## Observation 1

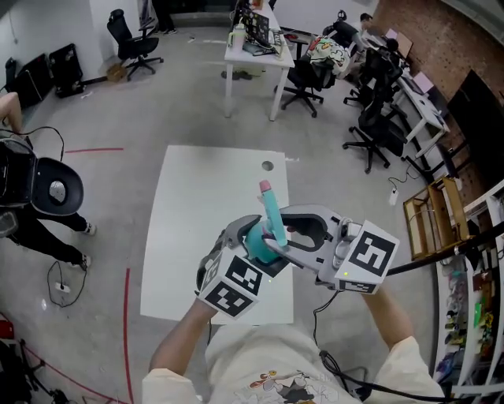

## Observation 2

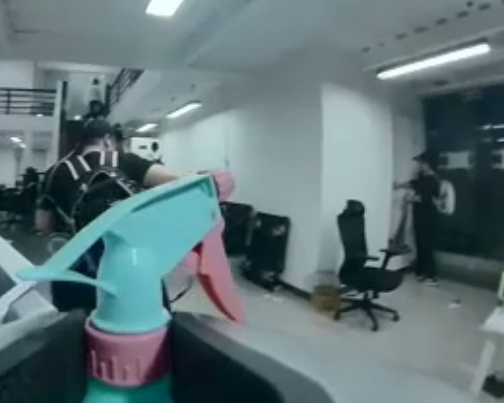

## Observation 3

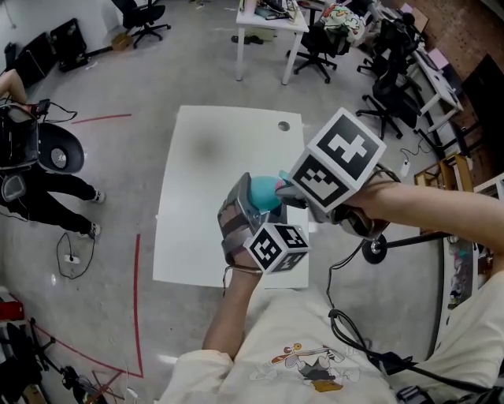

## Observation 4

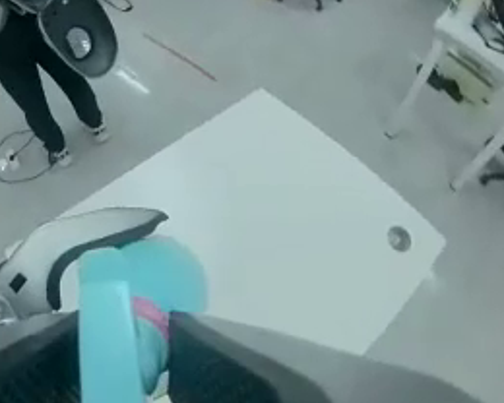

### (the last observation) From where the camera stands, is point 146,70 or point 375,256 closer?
Point 375,256

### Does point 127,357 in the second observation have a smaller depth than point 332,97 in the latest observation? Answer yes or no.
Yes

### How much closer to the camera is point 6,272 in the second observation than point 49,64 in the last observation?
100.9cm

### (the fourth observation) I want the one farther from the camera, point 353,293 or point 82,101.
Point 82,101

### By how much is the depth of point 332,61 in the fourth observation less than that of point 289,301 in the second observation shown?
126.7cm

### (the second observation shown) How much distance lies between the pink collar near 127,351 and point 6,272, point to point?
7.8cm

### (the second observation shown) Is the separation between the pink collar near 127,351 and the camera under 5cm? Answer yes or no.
No

